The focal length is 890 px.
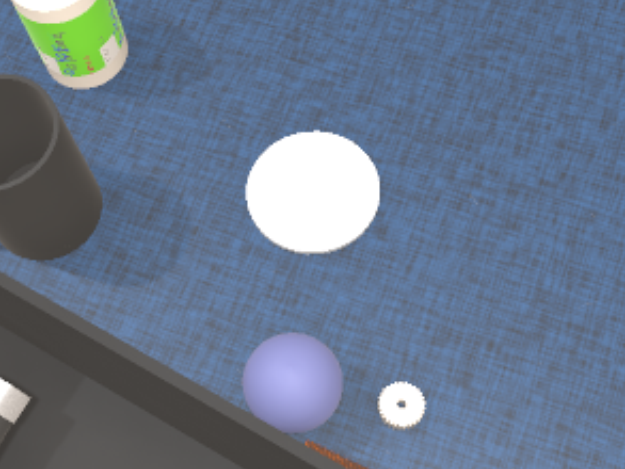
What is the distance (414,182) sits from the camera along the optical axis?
579 millimetres

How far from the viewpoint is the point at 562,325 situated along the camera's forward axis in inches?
21.21

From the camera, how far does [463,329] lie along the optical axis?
0.54m

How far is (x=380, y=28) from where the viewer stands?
62.7cm

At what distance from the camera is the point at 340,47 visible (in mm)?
622

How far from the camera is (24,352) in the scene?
21.07 inches

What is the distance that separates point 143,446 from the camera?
51.0 centimetres

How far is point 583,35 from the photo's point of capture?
0.62 meters
